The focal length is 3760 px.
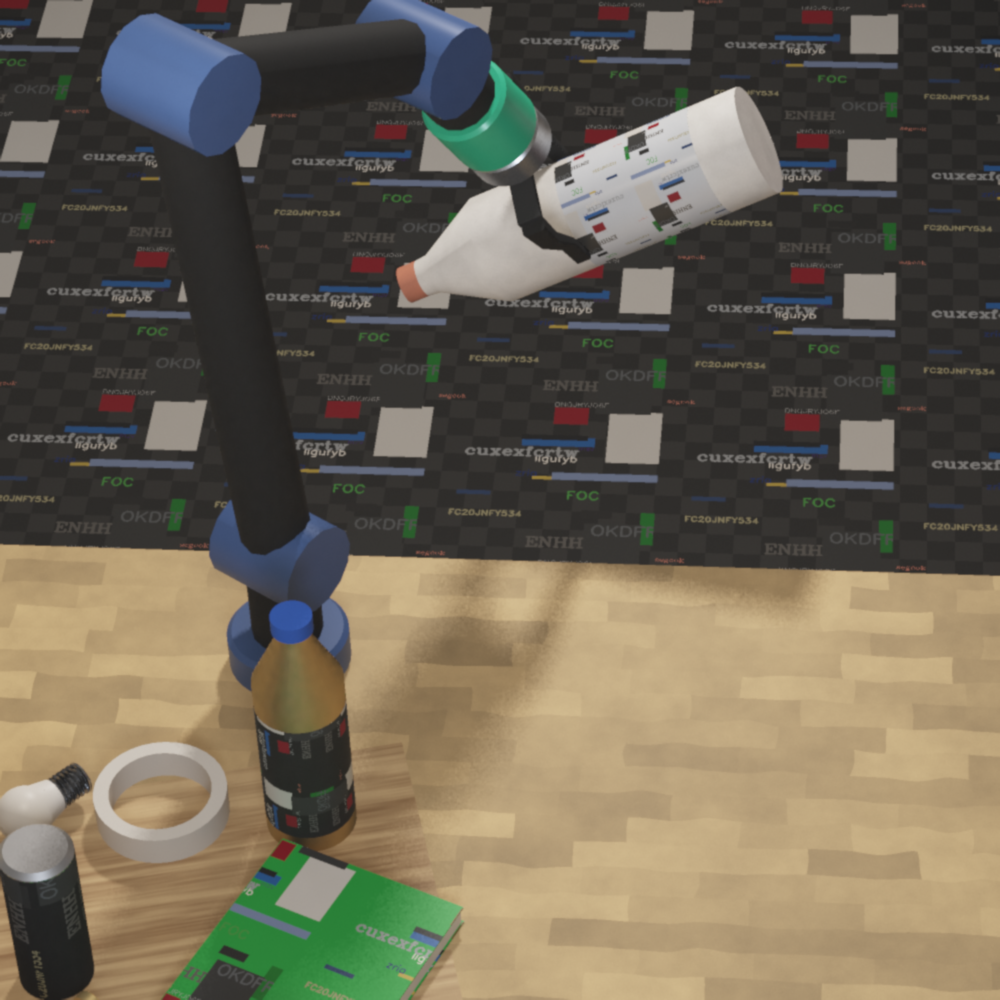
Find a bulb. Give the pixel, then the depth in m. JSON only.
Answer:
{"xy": [43, 799], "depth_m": 2.735}

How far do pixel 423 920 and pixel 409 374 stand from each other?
1.538 meters

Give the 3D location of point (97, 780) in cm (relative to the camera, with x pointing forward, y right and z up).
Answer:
(276.3, -29.6, -20.6)

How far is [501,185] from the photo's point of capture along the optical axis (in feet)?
9.316

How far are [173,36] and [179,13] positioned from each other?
7.330ft

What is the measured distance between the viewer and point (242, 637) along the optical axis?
9.359ft

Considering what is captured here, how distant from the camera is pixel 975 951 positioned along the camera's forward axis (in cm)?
264.5

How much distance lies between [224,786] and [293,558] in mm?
174

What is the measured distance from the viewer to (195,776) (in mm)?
2787

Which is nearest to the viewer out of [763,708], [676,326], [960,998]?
[960,998]

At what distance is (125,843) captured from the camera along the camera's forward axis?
8.950 ft

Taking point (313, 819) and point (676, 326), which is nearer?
point (313, 819)

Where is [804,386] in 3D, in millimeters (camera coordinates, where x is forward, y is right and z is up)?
(4098, 332, 124)

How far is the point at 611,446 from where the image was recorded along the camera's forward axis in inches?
158.95

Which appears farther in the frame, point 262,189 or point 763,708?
point 262,189

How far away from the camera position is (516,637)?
2.892m

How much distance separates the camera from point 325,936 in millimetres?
2655
